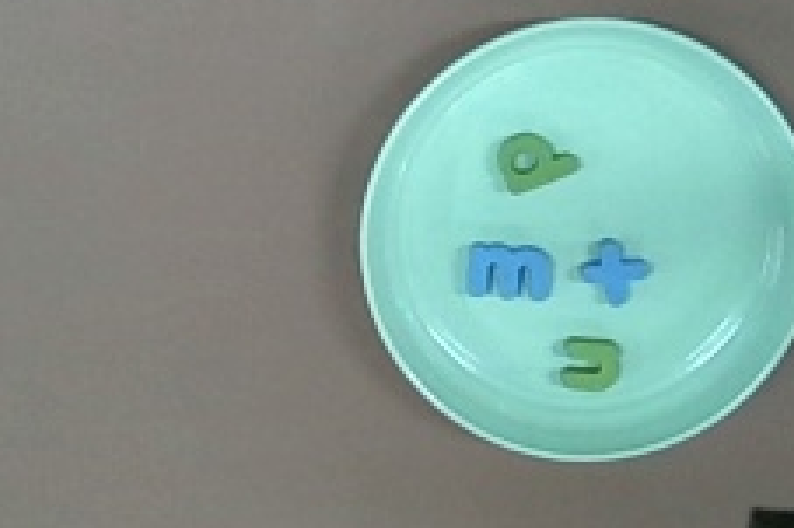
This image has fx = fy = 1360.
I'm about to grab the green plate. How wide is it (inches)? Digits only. 7.9
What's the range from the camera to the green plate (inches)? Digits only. 24.1
